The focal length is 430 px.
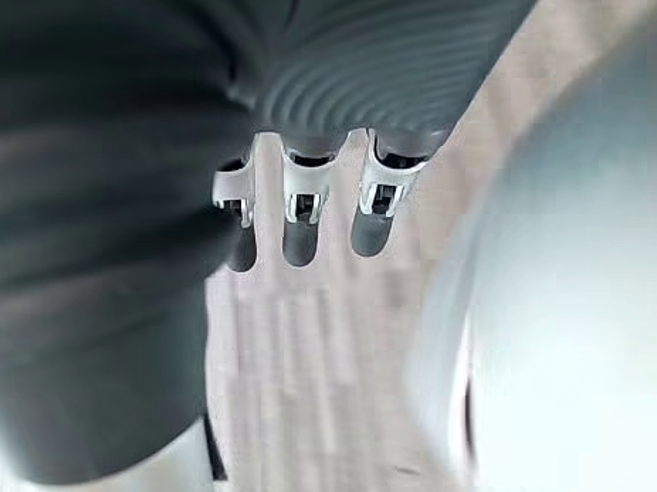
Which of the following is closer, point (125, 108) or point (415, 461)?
point (125, 108)

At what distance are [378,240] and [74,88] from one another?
172mm

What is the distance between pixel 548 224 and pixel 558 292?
1.41 inches

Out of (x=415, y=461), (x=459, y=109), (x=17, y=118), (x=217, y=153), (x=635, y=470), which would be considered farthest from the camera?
(x=415, y=461)

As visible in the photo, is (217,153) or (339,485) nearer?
(217,153)

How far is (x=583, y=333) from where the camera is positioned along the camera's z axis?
0.605ft

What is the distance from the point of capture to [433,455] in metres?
0.573

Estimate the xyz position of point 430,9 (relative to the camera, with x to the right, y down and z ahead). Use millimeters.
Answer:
(15, -35, 72)

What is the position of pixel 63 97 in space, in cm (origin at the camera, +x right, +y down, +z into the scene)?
(-2.5, -1.4, 4.0)

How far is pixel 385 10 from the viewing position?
0.220ft

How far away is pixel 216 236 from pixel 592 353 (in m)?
0.173

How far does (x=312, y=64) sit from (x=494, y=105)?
0.677 m

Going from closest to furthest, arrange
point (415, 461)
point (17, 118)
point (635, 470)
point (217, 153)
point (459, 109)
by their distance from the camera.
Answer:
point (17, 118) < point (217, 153) < point (459, 109) < point (635, 470) < point (415, 461)

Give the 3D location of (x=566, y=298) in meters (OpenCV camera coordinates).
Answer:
(0.099, 0.023, 0.194)

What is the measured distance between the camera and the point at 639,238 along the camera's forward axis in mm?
172

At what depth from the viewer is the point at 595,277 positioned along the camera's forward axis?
0.184 meters

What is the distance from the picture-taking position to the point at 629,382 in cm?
16.7

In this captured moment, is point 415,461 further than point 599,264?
Yes

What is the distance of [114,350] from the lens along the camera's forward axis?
0.051 metres

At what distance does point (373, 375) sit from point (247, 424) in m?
0.248

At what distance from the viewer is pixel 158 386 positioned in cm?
5.6

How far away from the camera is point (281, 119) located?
3.51 inches

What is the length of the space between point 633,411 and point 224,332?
703mm
